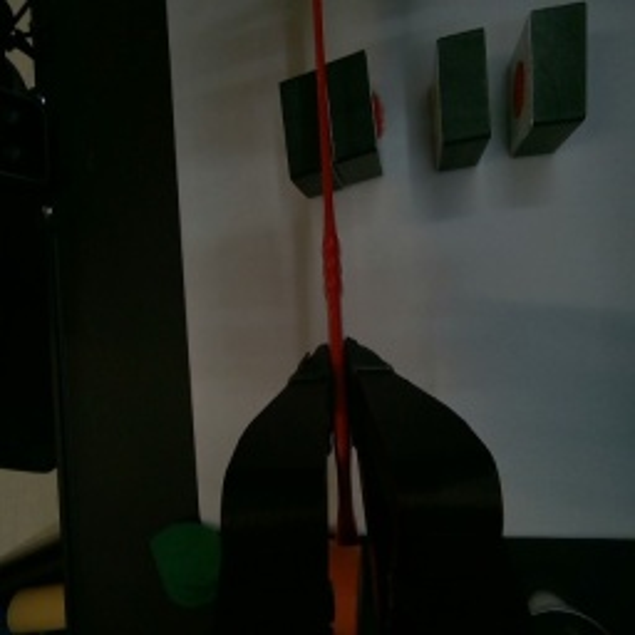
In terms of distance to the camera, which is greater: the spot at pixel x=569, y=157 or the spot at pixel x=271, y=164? the spot at pixel x=271, y=164
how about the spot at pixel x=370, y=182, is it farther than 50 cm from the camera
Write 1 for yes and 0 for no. 0
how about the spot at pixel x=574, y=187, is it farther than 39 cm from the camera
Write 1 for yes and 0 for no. 0
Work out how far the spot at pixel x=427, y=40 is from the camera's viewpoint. 20.7 cm
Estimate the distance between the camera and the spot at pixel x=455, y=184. 20.4 cm
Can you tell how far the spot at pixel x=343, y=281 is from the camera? 21.9 cm
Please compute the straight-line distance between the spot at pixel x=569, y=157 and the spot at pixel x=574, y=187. 1.1 cm
